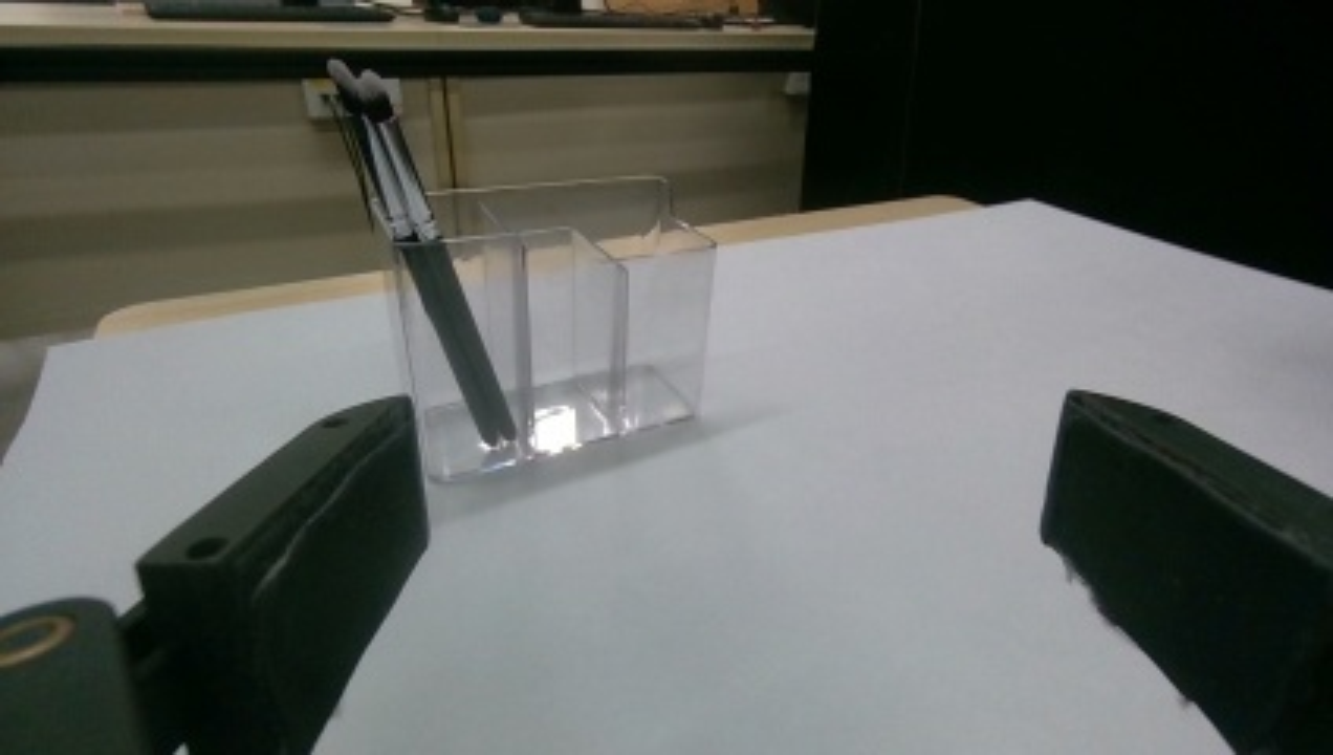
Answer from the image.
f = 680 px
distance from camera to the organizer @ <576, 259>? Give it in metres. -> approximately 0.254 m
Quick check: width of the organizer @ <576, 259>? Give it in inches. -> approximately 4.9 in
